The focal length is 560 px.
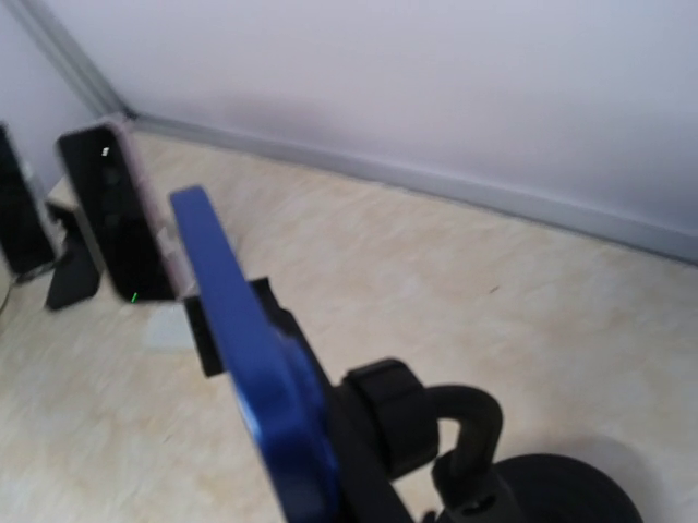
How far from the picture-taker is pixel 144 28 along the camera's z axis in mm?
556

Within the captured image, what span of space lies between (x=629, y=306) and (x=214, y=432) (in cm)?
29.8

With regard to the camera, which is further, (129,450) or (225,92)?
(225,92)

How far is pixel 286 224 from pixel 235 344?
421mm

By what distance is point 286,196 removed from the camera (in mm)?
514

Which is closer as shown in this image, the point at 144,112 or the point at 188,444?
the point at 188,444

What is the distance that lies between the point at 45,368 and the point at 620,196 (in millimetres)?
530

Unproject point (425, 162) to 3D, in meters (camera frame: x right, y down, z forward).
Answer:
(0.071, -0.086, 0.477)

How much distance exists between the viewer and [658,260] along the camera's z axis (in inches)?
13.31

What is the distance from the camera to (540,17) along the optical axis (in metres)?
0.294

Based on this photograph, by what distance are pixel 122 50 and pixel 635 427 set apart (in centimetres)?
65.8

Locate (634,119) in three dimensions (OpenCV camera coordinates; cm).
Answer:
(17.7, -8.7, 31.1)

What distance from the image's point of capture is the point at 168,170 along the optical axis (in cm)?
62.3

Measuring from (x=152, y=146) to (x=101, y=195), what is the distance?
0.300 metres

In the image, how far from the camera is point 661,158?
32.1 cm

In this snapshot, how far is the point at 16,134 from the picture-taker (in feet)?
2.300

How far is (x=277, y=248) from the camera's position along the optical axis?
0.477m

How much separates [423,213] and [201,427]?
238 mm

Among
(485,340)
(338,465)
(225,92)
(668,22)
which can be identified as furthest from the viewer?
(225,92)

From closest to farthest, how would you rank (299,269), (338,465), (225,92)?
(338,465) < (299,269) < (225,92)

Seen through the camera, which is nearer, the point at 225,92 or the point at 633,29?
the point at 633,29

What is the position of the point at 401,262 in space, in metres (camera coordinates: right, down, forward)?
(0.044, 0.000, 0.418)

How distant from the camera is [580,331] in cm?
33.2
